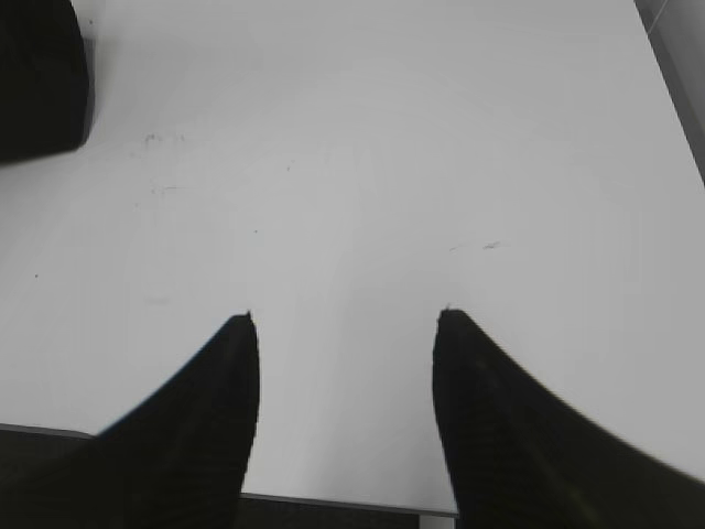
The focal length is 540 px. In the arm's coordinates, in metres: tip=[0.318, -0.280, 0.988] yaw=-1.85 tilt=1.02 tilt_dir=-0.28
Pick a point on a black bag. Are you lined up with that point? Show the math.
Black bag: at (39, 77)
Where the gripper would land if it went straight down: (341, 513)
Offset right in the image ~ -0.229 m
Offset up in the image ~ 0.295 m
Image right, in the arm's axes = (cos(yaw), sin(yaw)) = (cos(-1.85), sin(-1.85)) = (-0.276, -0.961)
Image up, in the arm's axes = (-sin(yaw), cos(yaw)) = (0.961, -0.276)
Move = offset right * image right + offset up * image up = -0.229 * (-0.276, -0.961) + 0.295 * (0.961, -0.276) = (0.347, 0.139) m
New position = tip + move = (0.318, -0.280) + (0.347, 0.139) = (0.665, -0.141) m
Length of the move = sqrt(0.347**2 + 0.139**2) = 0.374 m
Lined up (within 0.02 m)? 0.374 >= 0.02, so no
